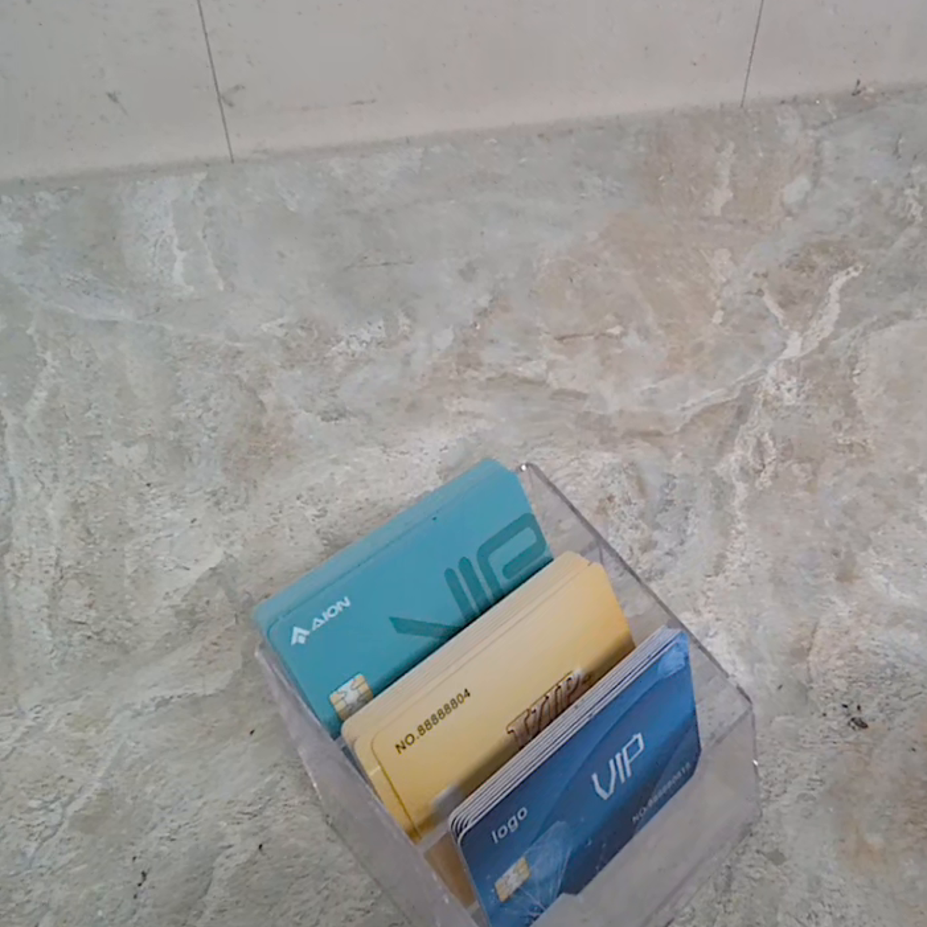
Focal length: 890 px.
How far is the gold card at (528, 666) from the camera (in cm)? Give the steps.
True span: about 8.8 cm
Edge pixels: (372, 786), (617, 599)
Span in the image = sqrt((617 - 372)^2 + (786 - 599)^2) = 308 px
Depth = focal length * true span / span in the image = 890 * 8.8 / 308 = 25.4 cm
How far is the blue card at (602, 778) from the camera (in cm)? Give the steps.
True span: about 8.8 cm
Edge pixels: (476, 901), (694, 689)
Span in the image = sqrt((694 - 476)^2 + (901 - 689)^2) = 304 px
Depth = focal length * true span / span in the image = 890 * 8.8 / 304 = 25.8 cm
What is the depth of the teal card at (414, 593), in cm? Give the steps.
True span: about 8.5 cm
Edge pixels: (287, 678), (533, 516)
Span in the image = sqrt((533 - 287)^2 + (678 - 516)^2) = 295 px
Depth = focal length * true span / span in the image = 890 * 8.5 / 295 = 25.6 cm
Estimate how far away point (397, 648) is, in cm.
25.2
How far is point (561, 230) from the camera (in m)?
0.478
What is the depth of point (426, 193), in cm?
48.6
